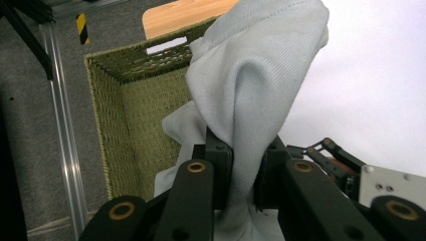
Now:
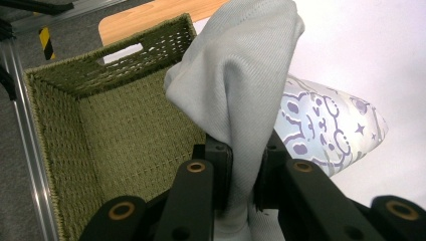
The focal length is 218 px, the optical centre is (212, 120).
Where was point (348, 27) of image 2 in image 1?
[385, 32]
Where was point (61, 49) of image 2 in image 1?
[95, 35]
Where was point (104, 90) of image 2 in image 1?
[146, 77]
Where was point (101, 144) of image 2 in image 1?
[140, 126]
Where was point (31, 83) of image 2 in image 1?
[89, 67]
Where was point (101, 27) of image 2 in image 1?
[145, 18]
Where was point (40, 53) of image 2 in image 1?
[76, 37]
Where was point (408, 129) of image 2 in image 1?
out of view
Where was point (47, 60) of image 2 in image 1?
[82, 45]
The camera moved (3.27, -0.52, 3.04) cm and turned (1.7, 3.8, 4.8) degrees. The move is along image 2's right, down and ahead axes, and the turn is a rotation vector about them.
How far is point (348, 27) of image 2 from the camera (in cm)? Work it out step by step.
In image 1: (385, 32)
Lens distortion: small
Without the rotation = (385, 32) rotated by (-1.7, -3.8, -4.8) degrees = (354, 31)
Parallax in x = 354 - 348 = 6 px, too small to triangulate
Estimated depth ≈ 43.7 cm
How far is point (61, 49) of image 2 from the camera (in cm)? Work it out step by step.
In image 1: (95, 35)
Lens distortion: small
Without the rotation = (95, 35) rotated by (-1.7, -3.8, -4.8) degrees = (70, 50)
Parallax in x = 70 - 61 = 9 px, too small to triangulate
Estimated depth ≈ 115.4 cm
